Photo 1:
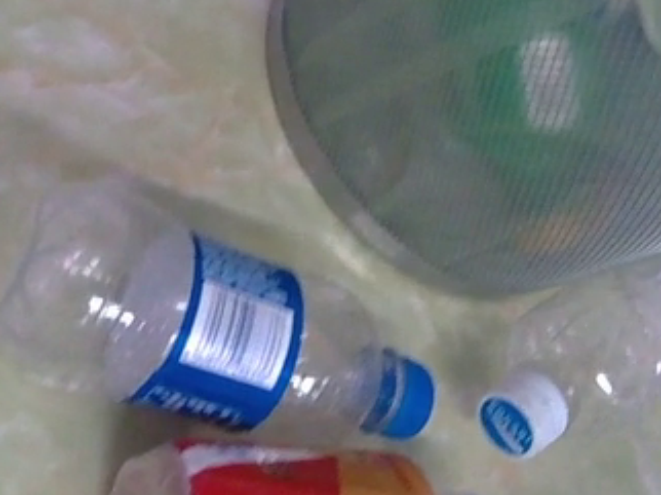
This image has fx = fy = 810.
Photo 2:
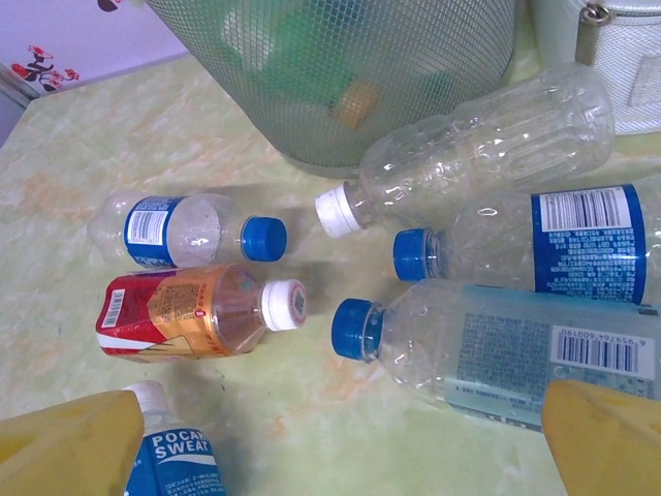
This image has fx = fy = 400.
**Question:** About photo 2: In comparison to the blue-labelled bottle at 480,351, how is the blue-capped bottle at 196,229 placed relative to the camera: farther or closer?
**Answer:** Farther

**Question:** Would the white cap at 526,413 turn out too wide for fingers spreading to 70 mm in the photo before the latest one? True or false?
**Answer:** False

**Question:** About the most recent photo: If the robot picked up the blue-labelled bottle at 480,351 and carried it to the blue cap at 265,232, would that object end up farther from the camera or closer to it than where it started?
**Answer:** Farther

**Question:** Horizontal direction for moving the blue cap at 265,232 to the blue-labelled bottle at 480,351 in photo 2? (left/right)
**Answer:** Right

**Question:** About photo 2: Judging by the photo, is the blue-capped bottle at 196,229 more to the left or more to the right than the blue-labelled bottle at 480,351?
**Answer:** Left

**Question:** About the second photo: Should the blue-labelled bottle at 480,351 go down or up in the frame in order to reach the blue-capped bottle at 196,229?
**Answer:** Up

